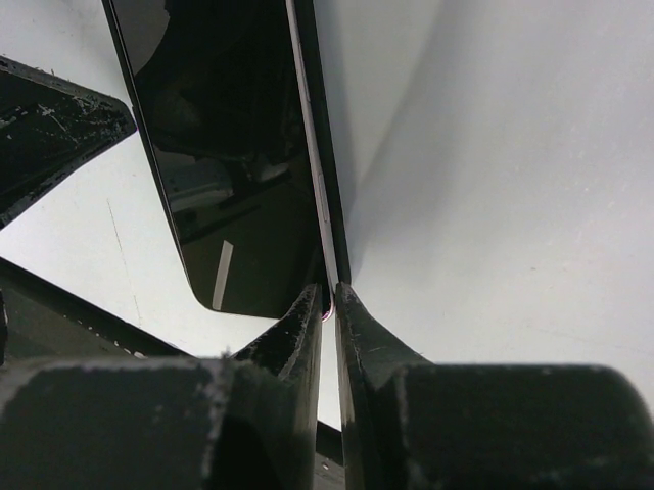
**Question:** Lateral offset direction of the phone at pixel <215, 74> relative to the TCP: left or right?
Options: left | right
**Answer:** left

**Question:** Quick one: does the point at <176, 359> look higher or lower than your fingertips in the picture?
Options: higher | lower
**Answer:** lower

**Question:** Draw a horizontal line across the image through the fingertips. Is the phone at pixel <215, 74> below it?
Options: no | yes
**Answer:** no

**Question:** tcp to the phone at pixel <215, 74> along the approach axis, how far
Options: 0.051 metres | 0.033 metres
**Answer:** 0.051 metres

